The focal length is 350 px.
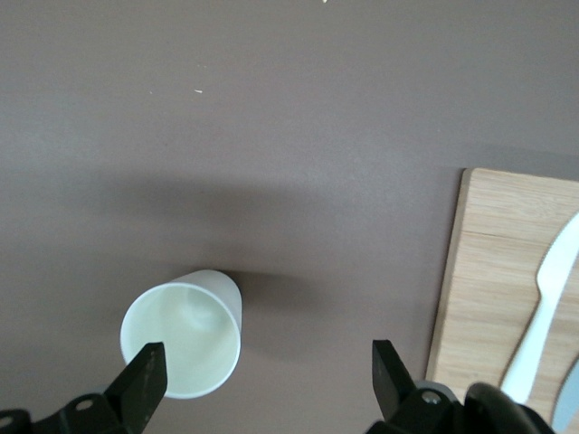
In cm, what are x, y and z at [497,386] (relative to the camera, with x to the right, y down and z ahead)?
(17.3, 14.1, 29.1)

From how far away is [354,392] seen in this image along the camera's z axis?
1.000 feet

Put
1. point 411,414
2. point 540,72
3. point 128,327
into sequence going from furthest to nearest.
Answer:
point 540,72, point 128,327, point 411,414

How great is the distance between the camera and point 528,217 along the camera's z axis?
0.28 m

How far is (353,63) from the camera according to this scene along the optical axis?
0.932ft

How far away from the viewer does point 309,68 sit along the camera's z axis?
0.933 feet

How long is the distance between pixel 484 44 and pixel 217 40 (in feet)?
0.71

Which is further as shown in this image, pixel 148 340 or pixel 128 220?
pixel 128 220

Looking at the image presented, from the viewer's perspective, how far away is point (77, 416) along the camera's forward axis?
0.321 ft

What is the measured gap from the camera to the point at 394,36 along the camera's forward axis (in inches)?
11.12

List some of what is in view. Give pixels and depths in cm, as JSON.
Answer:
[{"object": "board", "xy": [507, 270], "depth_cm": 28.2}, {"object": "white utensil", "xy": [548, 299], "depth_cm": 28.1}]

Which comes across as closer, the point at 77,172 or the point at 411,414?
the point at 411,414

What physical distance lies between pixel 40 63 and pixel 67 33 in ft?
0.11

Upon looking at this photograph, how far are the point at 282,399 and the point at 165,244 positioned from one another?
0.555 ft

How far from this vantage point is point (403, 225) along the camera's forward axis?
0.29 metres

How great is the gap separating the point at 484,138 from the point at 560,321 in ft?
0.54

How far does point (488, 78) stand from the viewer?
11.22 inches

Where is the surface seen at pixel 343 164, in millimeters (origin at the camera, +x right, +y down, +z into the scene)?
(43, -45, 290)
